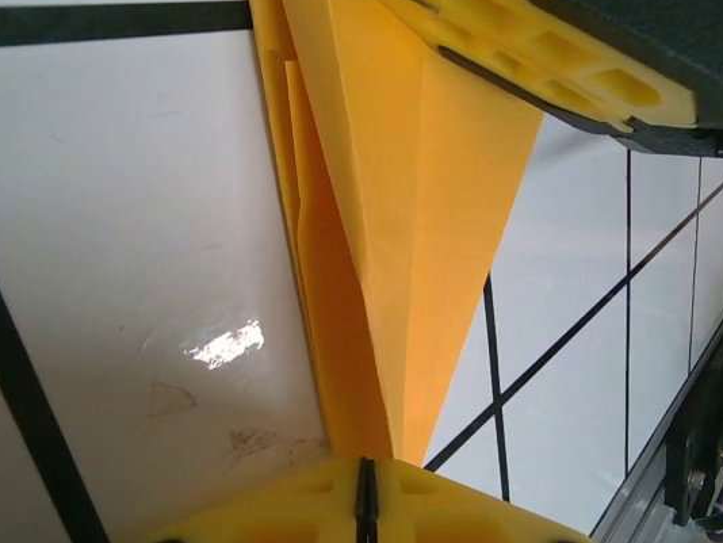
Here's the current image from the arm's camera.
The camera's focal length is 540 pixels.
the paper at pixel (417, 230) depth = 4.3 inches
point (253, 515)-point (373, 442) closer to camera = Point (253, 515)
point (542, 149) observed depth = 5.9 inches
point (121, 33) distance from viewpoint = 2.6 inches
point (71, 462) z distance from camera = 2.7 inches
